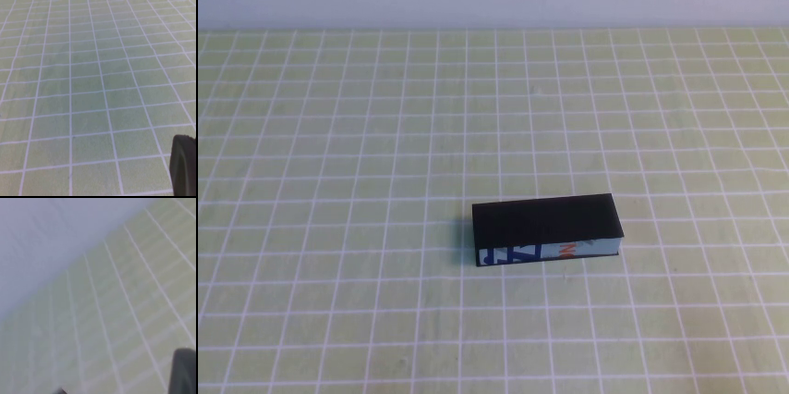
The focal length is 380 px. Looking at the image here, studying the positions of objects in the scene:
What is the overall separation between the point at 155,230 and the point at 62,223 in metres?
0.179

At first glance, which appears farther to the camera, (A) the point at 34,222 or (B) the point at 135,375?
(A) the point at 34,222

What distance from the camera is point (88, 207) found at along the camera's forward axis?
2.317ft

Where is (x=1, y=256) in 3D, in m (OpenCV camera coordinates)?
(-0.188, -0.078, 0.732)

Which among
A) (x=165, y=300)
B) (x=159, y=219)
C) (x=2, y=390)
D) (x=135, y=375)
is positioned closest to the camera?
(x=135, y=375)

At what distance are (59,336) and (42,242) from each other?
22.9 cm

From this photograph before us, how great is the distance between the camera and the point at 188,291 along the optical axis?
1.532 ft

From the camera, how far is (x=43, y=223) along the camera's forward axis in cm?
70.9

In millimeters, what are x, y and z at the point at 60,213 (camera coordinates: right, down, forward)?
(-69, -153, 704)

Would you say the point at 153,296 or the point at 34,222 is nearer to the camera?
the point at 153,296

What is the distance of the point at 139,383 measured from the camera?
0.400 metres

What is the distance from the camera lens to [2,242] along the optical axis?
71.7 cm

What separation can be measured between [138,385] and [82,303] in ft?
0.763

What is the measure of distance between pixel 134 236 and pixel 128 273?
0.347 feet

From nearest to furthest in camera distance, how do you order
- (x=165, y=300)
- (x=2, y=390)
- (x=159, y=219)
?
(x=165, y=300) < (x=2, y=390) < (x=159, y=219)

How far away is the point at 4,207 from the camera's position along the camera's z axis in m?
0.682

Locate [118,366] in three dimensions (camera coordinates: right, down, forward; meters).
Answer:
(0.023, 0.081, 0.442)

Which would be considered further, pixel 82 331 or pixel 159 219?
pixel 159 219

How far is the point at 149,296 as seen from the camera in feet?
1.665

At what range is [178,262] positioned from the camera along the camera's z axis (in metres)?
0.525

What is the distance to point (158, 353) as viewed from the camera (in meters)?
0.415

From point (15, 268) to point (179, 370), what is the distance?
26.40 inches

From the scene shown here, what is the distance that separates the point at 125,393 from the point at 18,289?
0.434m
